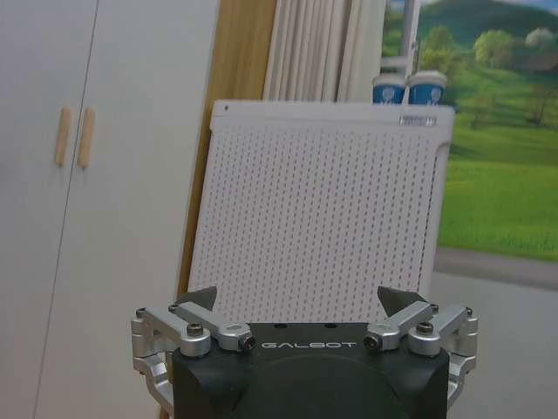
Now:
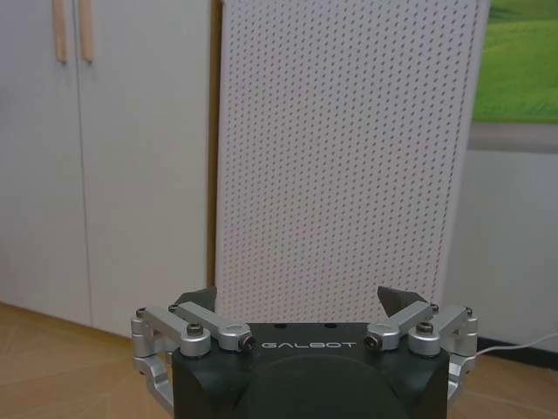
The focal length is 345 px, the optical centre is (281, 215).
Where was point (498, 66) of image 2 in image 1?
[467, 198]
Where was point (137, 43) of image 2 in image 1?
[129, 157]
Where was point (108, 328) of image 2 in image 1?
out of view
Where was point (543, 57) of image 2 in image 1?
[507, 194]
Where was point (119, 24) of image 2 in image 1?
[116, 140]
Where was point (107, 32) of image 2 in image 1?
[104, 145]
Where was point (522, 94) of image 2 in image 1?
[490, 226]
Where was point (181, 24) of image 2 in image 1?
[170, 147]
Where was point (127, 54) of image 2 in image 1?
[118, 166]
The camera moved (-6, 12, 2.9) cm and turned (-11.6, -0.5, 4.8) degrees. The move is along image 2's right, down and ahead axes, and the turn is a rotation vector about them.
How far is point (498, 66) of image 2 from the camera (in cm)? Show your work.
Match in image 1: (467, 198)
Lens distortion: small
Without the rotation = (467, 198) rotated by (11.6, 0.5, -4.8) degrees = (473, 110)
Disparity in y = 110 - 66 = 44 px
Pixels from centre = 110 - 215 = -105 px
Depth = (focal length × move down - pixels from centre × move ahead) / disparity = (345 × 12 - (-105) × 2.9) / 44 = (4140 - (-304.5)) / 44 = 4444.5 / 44 = 101.0 cm
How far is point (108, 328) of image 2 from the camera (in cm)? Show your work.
Match in image 1: out of view, so can't triangulate
Depth ≈ 101.7 cm
